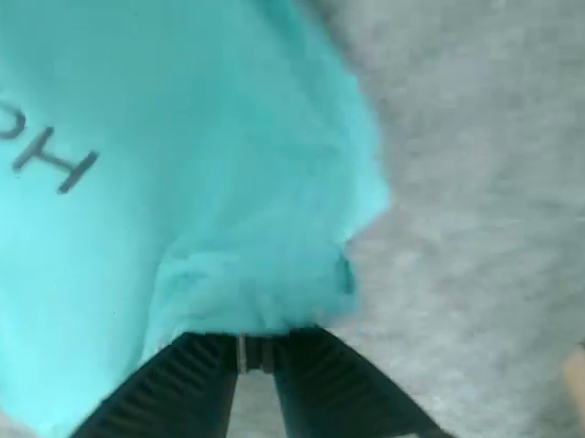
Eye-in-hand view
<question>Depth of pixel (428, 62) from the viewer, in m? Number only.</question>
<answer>0.144</answer>
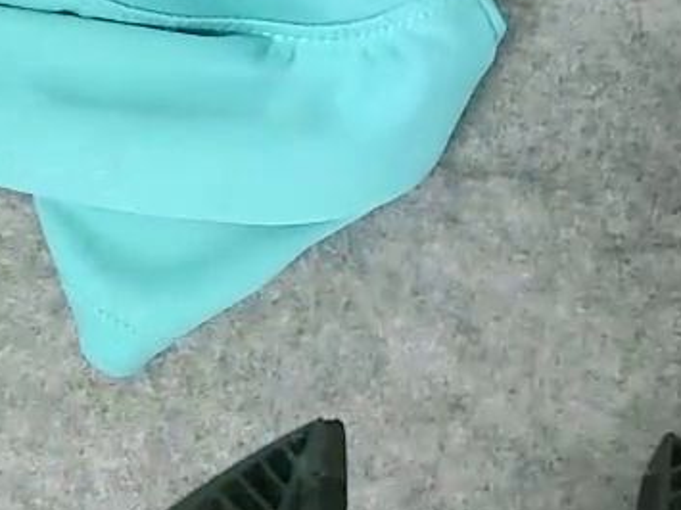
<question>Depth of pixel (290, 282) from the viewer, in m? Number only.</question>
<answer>0.251</answer>
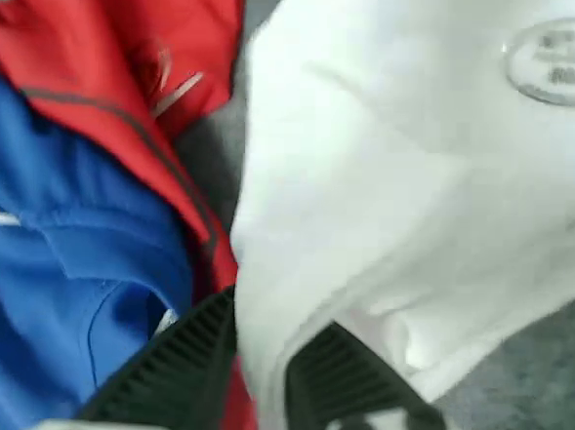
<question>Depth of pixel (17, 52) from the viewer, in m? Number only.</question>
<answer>0.168</answer>
